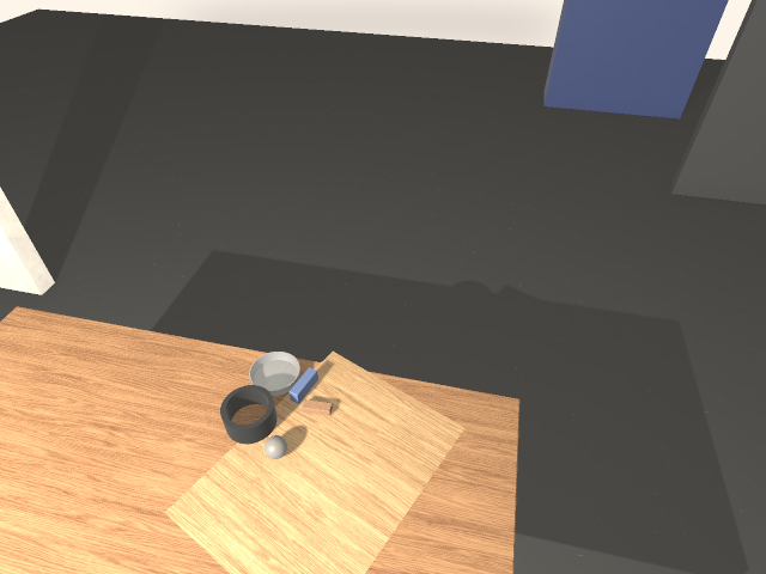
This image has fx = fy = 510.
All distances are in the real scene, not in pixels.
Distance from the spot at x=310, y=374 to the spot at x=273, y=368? 4 in
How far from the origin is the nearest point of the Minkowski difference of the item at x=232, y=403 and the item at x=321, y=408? 2 in
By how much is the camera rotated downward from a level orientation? 42°
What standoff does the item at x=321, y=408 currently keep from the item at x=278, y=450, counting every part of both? 3 in
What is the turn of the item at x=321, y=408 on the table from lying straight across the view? 9°
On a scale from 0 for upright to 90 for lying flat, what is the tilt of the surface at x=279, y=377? 90°
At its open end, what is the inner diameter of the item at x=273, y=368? 4 in
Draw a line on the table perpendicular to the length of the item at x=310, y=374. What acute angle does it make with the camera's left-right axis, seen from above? 28°
